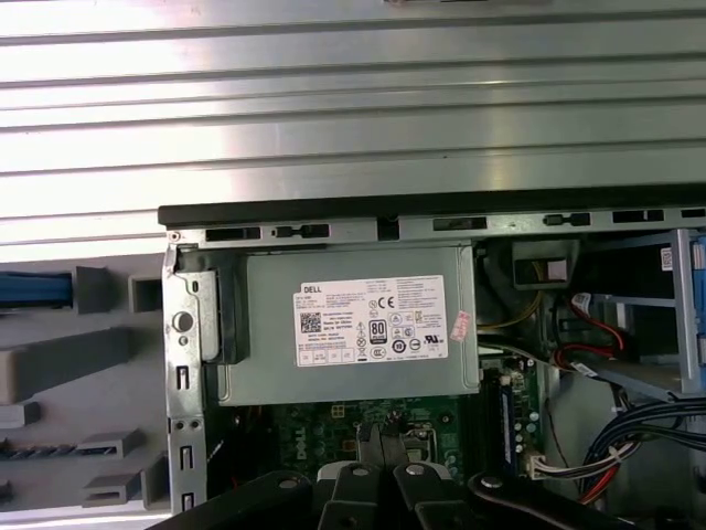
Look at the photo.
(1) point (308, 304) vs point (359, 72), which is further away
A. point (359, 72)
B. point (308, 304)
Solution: A. point (359, 72)
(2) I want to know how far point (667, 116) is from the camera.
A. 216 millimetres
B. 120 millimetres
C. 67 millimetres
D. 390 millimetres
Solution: D. 390 millimetres
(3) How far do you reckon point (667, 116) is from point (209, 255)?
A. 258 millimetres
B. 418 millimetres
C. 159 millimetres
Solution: B. 418 millimetres
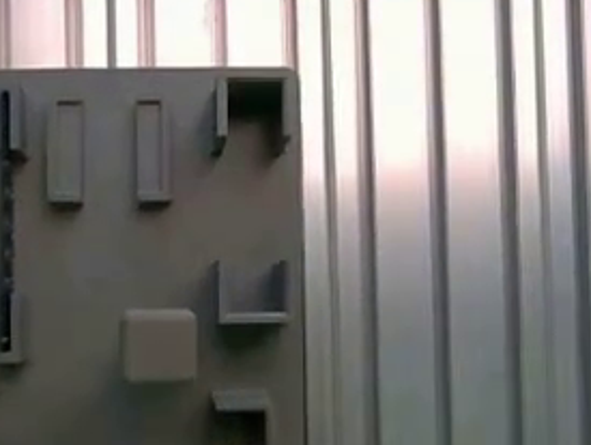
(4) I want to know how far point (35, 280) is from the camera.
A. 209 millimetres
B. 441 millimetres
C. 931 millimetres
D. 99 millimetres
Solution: B. 441 millimetres
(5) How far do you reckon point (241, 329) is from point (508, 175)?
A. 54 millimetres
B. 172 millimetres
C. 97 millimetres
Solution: B. 172 millimetres
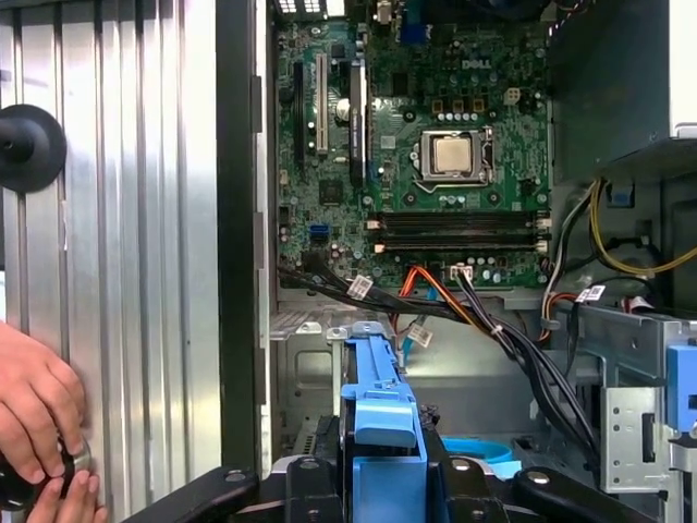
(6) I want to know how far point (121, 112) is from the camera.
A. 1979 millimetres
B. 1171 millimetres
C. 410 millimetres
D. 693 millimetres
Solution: C. 410 millimetres
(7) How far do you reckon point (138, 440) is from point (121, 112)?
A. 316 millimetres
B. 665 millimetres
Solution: A. 316 millimetres
